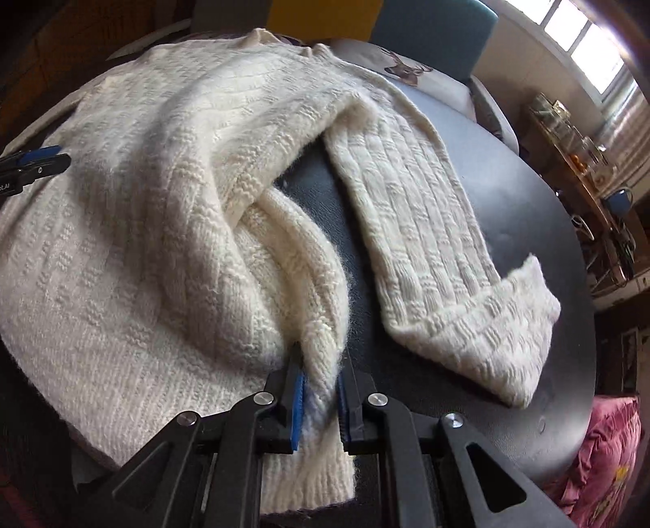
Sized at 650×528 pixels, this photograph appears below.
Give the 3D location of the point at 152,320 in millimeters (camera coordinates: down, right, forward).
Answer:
(20, -88, 110)

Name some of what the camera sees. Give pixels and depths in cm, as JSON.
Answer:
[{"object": "dark table", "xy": [508, 228], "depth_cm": 20.2}]

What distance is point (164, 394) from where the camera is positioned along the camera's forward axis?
0.097 metres

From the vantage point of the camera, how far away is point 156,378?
9.9cm

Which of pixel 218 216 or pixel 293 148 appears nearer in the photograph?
pixel 218 216

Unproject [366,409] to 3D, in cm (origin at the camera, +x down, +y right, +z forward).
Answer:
(4.2, 1.6, 7.5)

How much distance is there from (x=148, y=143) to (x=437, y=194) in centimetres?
22.3

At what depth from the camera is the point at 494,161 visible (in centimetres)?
25.5

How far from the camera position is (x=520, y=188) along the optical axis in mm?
250

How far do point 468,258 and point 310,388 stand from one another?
14.7 cm

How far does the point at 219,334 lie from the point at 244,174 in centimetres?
8.7

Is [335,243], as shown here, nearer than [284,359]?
No

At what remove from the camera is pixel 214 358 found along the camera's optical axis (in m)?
0.109

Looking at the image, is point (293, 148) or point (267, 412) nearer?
point (267, 412)

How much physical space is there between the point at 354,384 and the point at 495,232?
20.4 centimetres

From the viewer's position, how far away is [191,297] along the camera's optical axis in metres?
0.108

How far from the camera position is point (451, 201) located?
0.183 metres

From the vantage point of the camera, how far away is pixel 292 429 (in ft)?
0.226
